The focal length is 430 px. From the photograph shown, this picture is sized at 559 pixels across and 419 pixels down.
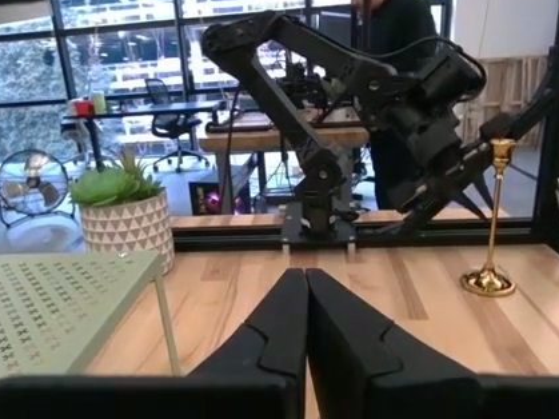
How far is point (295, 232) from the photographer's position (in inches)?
29.32

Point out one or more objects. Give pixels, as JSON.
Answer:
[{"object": "table", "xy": [339, 138]}]

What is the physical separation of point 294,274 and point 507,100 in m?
4.677

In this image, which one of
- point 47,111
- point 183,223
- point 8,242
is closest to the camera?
point 183,223

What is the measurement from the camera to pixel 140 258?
0.363 m

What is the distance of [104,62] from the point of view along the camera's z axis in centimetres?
453.8

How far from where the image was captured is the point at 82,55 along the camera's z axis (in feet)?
14.841

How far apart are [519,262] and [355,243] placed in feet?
0.804

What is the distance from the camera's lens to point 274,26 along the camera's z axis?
64.5cm

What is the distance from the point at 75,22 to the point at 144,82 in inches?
36.24

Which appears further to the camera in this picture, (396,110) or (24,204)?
(24,204)

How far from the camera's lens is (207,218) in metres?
0.923

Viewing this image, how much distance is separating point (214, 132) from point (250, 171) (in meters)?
0.740

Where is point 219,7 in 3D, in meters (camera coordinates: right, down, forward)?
(-0.615, -2.059, 4.405)

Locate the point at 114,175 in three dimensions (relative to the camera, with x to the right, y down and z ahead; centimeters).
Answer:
(-24.9, -5.1, 64.2)

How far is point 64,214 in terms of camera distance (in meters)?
3.690

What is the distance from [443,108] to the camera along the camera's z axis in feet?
1.968

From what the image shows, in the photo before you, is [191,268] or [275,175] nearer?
[191,268]
